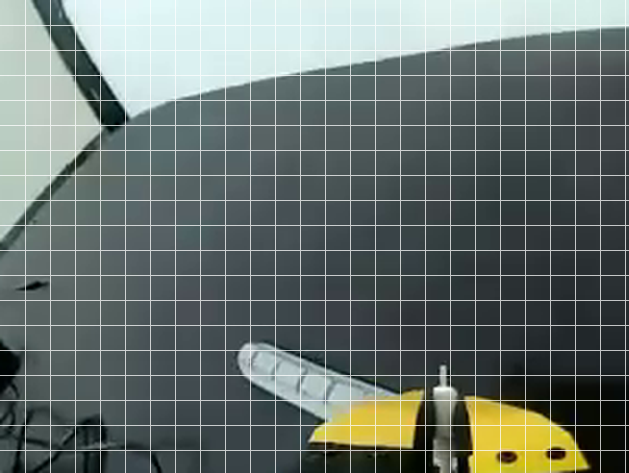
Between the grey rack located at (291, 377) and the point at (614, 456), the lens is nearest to the point at (614, 456).
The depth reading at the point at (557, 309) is 15.9 centimetres.
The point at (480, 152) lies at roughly 25.3 centimetres from the camera.
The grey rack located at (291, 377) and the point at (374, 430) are 10.9 centimetres apart.
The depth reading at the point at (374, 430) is 9.1 centimetres.
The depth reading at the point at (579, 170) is 20.1 centimetres.
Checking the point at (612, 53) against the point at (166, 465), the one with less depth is the point at (166, 465).
